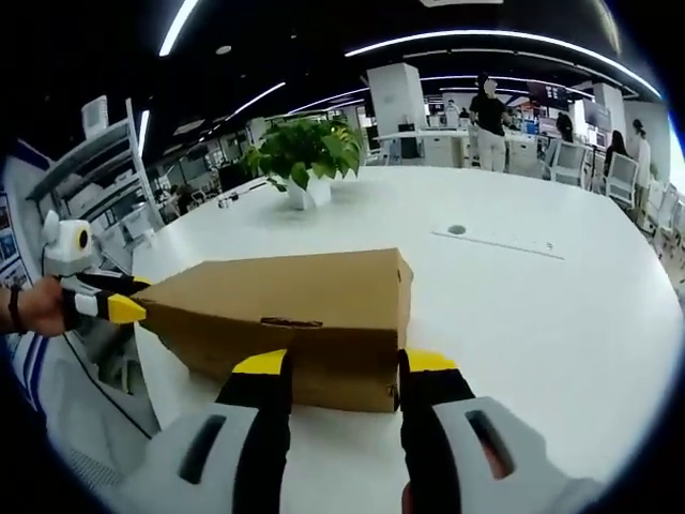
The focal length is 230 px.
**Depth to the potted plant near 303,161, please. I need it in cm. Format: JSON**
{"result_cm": 57.6}

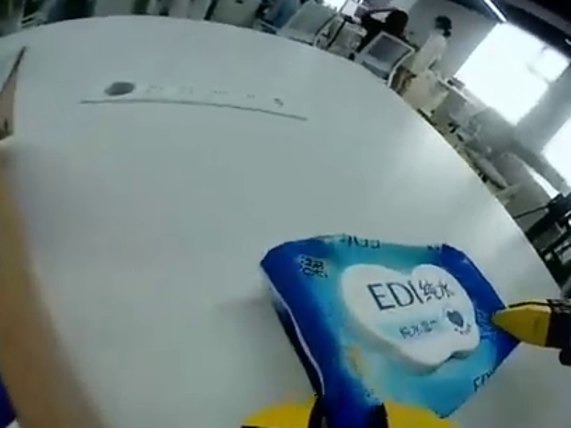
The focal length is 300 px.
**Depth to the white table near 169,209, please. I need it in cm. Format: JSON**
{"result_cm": 19.6}

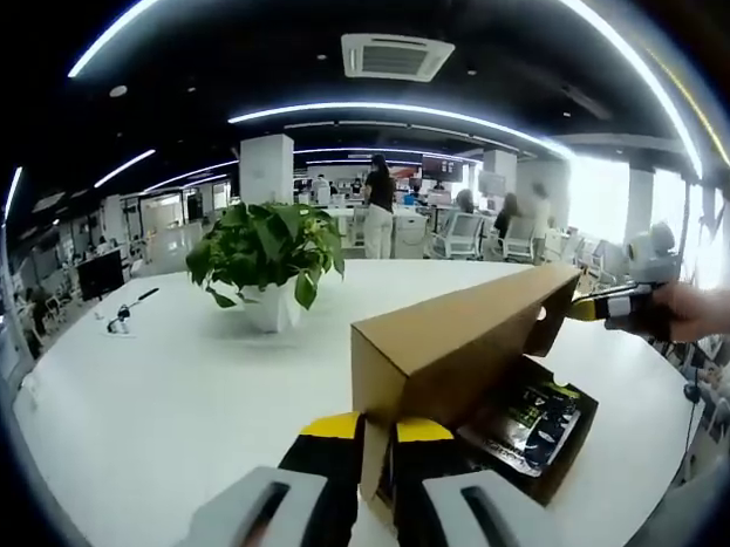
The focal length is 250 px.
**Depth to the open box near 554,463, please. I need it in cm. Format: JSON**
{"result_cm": 14.7}

